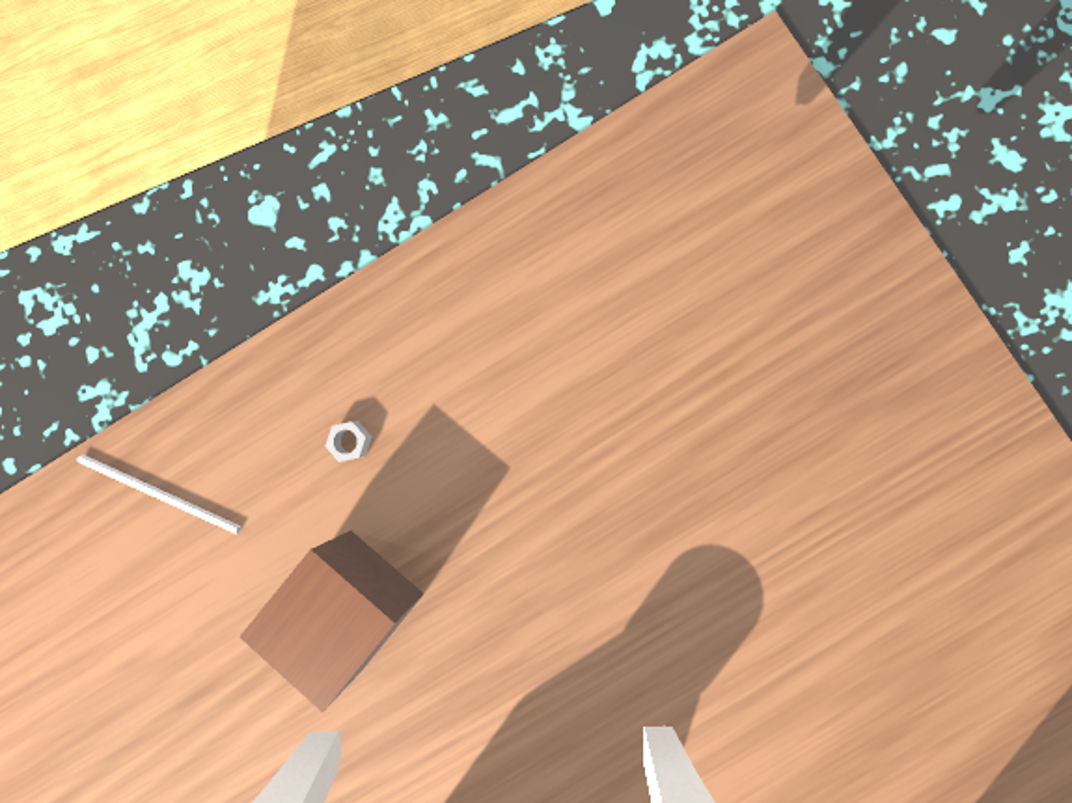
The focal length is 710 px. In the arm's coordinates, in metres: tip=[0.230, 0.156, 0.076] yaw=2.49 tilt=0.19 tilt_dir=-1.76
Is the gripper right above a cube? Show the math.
Cube: pixel (330, 617)
Spot straight below the gripper: (547, 582)
Gap right in the picture ≈ -0.063 m
Gap up in the picture ≈ -0.003 m
Picture right, in the arm's axes = (cos(yaw), sin(yaw)) = (cos(2.49), sin(2.49)) = (-0.795, 0.606)
Picture up, in the arm's axes = (-sin(yaw), cos(yaw)) = (-0.606, -0.795)
Move = gap right × picture right + gap up × picture up = -0.063 × (-0.795, 0.606) + (-0.003) × (-0.606, -0.795) = (0.052, -0.036) m
Goal = tip + move = (0.230, 0.156) + (0.052, -0.036) = (0.282, 0.120) m
Distance to move = √(0.052² + (-0.036)²) = 0.063 m
Lined up (within 0.02 m)? 0.063 ≥ 0.02, so no
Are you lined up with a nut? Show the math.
Nut: pixel (338, 435)
Spot straight below the gripper: (547, 582)
Gap right in the picture ≈ -0.074 m
Gap up in the picture ≈ 0.052 m
Picture right, in the arm's axes = (cos(yaw), sin(yaw)) = (cos(2.49), sin(2.49)) = (-0.795, 0.606)
Picture up, in the arm's axes = (-sin(yaw), cos(yaw)) = (-0.606, -0.795)
Move = gap right × picture right + gap up × picture up = -0.074 × (-0.795, 0.606) + 0.052 × (-0.606, -0.795) = (0.027, -0.086) m
Goal = tip + move = (0.230, 0.156) + (0.027, -0.086) = (0.257, 0.070) m
Distance to move = √(0.027² + (-0.086)²) = 0.090 m
Lined up (within 0.02 m)? 0.090 ≥ 0.02, so no
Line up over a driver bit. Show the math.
Driver bit: pixel (159, 494)
Spot straight below the gripper: (547, 582)
Gap right in the picture ≈ -0.139 m
Gap up in the picture ≈ 0.031 m
Picture right, in the arm's axes = (cos(yaw), sin(yaw)) = (cos(2.49), sin(2.49)) = (-0.795, 0.606)
Picture up, in the arm's axes = (-sin(yaw), cos(yaw)) = (-0.606, -0.795)
Move = gap right × picture right + gap up × picture up = -0.139 × (-0.795, 0.606) + 0.031 × (-0.606, -0.795) = (0.092, -0.109) m
Goal = tip + move = (0.230, 0.156) + (0.092, -0.109) = (0.322, 0.047) m
Distance to move = √(0.092² + (-0.109)²) = 0.143 m
Lined up already (within 0.02 m)? 0.143 ≥ 0.02, so no
